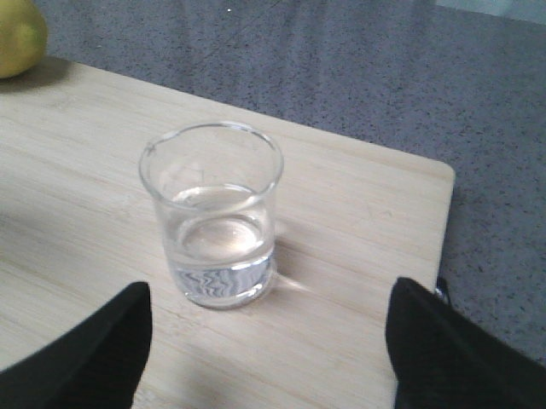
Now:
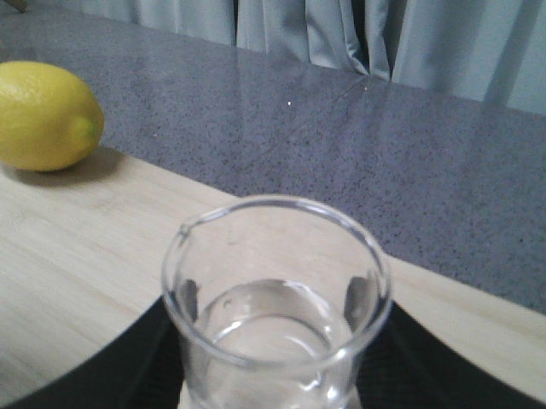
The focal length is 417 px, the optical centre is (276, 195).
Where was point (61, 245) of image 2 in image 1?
[26, 137]
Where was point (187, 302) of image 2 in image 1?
on the gripper
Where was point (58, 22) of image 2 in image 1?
out of view
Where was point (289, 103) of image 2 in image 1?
[229, 10]
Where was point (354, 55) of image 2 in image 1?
out of view
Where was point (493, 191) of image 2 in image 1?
[410, 77]
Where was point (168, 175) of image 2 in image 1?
[115, 77]
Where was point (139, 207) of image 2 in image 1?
[92, 104]
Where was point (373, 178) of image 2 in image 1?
[306, 73]
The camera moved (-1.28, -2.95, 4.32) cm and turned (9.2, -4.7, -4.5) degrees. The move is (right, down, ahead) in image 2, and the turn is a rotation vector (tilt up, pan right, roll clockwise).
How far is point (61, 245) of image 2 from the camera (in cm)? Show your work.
Match in image 1: (26, 137)
Lens distortion: small
Without the rotation = (26, 137) rotated by (-9.2, 4.7, 4.5) degrees = (76, 188)
Shift in y = 188 - 245 = -57 px
Pixels from centre = 188 - 195 = -7 px
Depth = (focal length * move down - pixels from centre * move ahead) / shift = (417 * (-2.95) - (-7) * 4.32) / (-57) = (-1230.15 - (-30.24)) / (-57) = -1199.91 / (-57) = 21.1 cm
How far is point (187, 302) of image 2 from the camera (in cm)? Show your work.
Match in image 1: it moves with the camera, so can't triangulate
Depth by eye: about 10.2 cm
